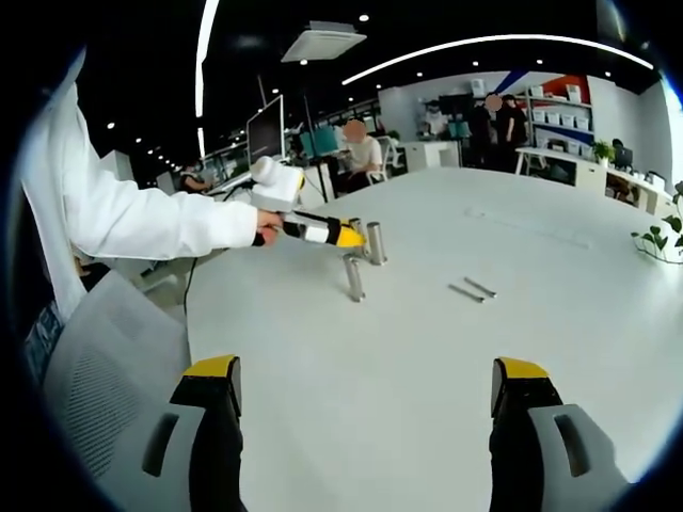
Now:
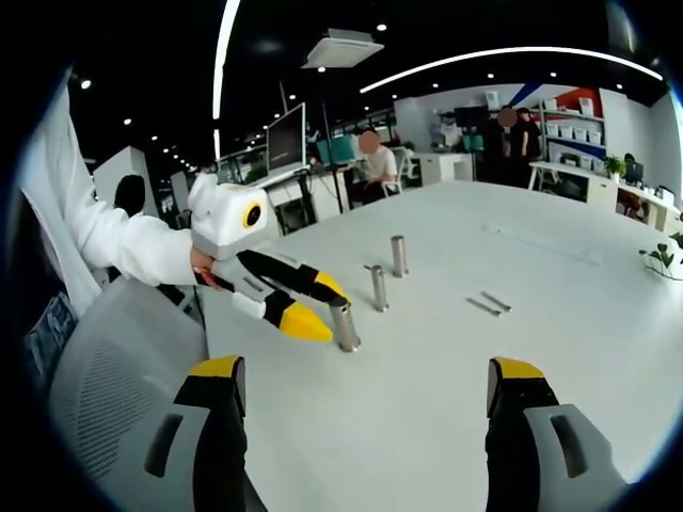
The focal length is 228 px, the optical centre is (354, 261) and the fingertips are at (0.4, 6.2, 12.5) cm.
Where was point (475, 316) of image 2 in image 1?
[458, 303]
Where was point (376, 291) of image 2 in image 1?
[350, 281]
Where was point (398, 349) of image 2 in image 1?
[377, 339]
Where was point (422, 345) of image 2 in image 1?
[401, 334]
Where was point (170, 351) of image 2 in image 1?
[153, 352]
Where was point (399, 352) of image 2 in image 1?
[378, 343]
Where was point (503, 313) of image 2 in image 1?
[487, 299]
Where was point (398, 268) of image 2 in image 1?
[376, 255]
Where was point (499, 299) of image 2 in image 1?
[483, 285]
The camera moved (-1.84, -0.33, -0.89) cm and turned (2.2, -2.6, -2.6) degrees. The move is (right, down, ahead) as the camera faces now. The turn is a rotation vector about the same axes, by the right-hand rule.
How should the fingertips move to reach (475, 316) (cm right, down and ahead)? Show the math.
In image 1: (458, 303)
Lens distortion: too large to triangulate
Estimated depth ≈ 24.2 cm
Right of the camera ≈ 14.7 cm
Down from the camera ≈ 6.7 cm
From the fingertips = (right, down, depth) - fingertips = (14.7, 6.7, 24.2) - (0.4, 6.2, 12.5) = (14.3, 0.5, 11.7) cm
Would the fingertips close on that exact spot? no
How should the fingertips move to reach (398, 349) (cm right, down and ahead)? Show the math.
In image 1: (377, 339)
Lens distortion: too large to triangulate
Estimated depth ≈ 22.7 cm
Right of the camera ≈ 4.7 cm
Down from the camera ≈ 9.4 cm
From the fingertips = (right, down, depth) - fingertips = (4.7, 9.4, 22.7) - (0.4, 6.2, 12.5) = (4.3, 3.2, 10.2) cm
Would the fingertips close on that exact spot? no
